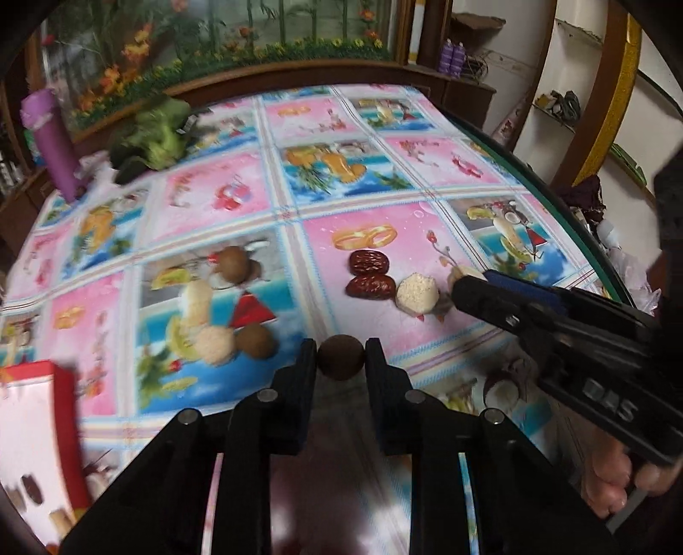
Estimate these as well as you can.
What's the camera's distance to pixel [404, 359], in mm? Somewhere near 145 mm.
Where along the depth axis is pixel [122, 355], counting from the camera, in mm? About 131 mm from the camera.
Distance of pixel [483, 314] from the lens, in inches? It's roughly 4 in from the lens.
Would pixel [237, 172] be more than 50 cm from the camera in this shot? Nope
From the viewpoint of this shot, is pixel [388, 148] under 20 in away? Yep
